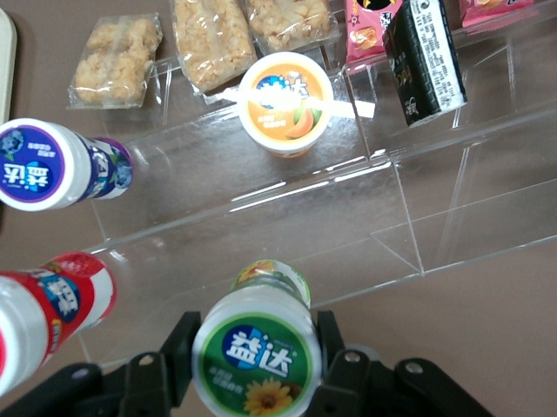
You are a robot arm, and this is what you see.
Can you tell me which is farther away, the point at (413, 171) or the point at (293, 333)?
=> the point at (413, 171)
Say the depth of the point at (388, 183). A rough figure will do. Don't use digits.
=> thirty-five centimetres
From where the camera stands, is the point at (189, 369) or the point at (57, 248) closer?
=> the point at (189, 369)
What is the Euclidean distance between the point at (372, 327) and the point at (189, 369)? A rough figure will do. Don't use digits.
=> twenty-eight centimetres
Between the point at (293, 333) and the point at (411, 203), how far is it? A rough figure will do. Don't use digits.
=> twenty-seven centimetres
How far does the camera sit from the point at (372, 327)? A rough figure will do. Don't use digits.
=> thirty-seven centimetres
is the point at (411, 203) closer than 30 centimetres to the camera
(yes/no)
=> no
